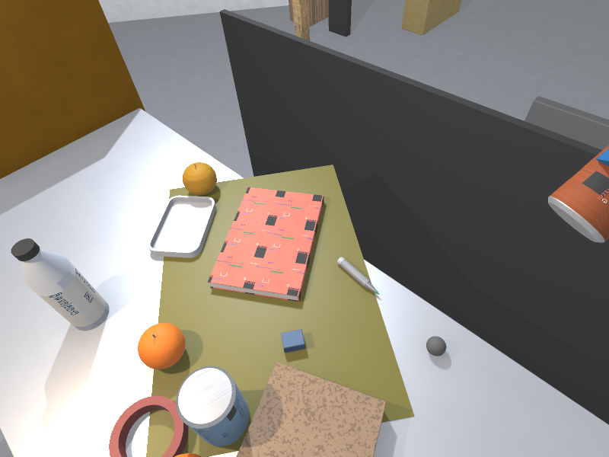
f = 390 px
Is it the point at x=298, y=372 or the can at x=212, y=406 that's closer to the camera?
the can at x=212, y=406
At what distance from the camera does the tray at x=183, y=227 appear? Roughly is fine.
796 mm
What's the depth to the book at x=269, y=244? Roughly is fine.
733 mm
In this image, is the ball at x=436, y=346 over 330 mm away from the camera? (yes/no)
yes
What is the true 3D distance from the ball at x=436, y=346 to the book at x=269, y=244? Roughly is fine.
340 mm
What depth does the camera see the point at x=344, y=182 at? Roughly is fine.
1226 mm
